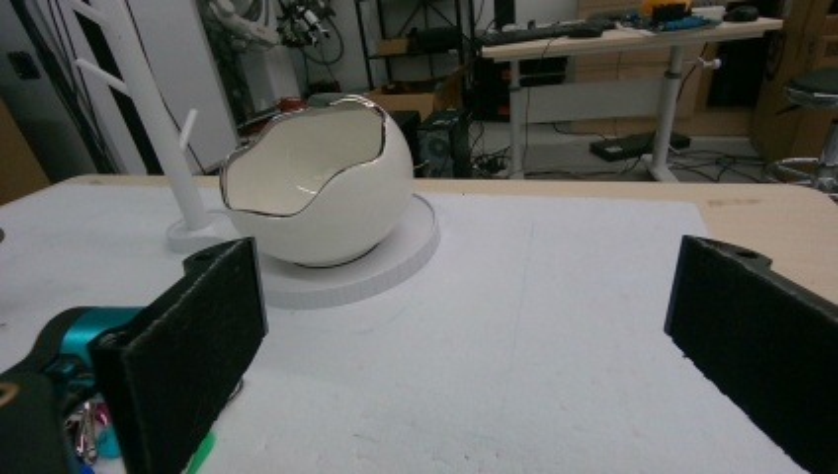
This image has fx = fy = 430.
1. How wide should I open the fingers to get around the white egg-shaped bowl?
12 cm
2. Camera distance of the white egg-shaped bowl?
26 cm
